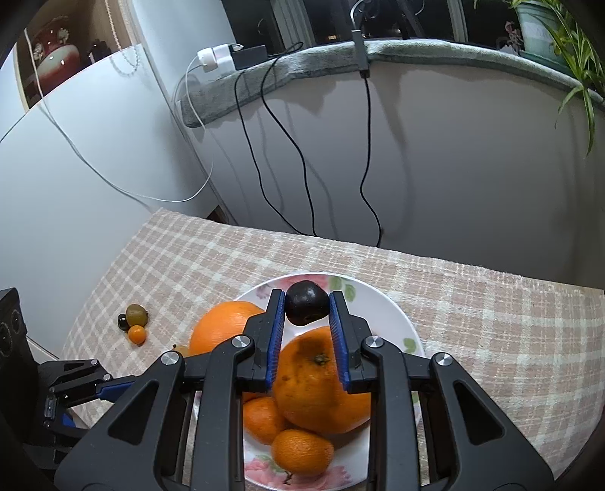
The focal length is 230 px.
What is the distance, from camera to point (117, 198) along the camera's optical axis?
0.37 metres

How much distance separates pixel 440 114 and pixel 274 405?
36.3 cm

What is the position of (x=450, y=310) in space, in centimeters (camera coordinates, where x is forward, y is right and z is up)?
(16.8, 12.9, -6.3)

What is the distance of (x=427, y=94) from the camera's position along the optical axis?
0.23 metres

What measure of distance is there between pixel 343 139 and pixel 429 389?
357mm

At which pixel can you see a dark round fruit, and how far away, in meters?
(306, 308), 0.111 meters

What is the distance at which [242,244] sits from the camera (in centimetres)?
29.7

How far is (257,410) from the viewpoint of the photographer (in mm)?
119

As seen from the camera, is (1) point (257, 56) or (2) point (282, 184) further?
(2) point (282, 184)

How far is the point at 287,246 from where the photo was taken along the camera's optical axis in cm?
27.3

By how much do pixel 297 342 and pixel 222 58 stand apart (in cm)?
46.3

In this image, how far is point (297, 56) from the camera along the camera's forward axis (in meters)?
0.26

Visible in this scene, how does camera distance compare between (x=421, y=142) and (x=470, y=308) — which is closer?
(x=470, y=308)

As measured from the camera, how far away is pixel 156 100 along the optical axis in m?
0.39

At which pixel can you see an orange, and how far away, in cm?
[317, 382], 10.7 cm

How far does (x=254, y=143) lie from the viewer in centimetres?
43.2

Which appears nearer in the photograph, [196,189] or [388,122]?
[388,122]

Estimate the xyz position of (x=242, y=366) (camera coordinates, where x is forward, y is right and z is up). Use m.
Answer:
(0.069, -0.021, -0.044)

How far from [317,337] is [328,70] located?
12.56 inches
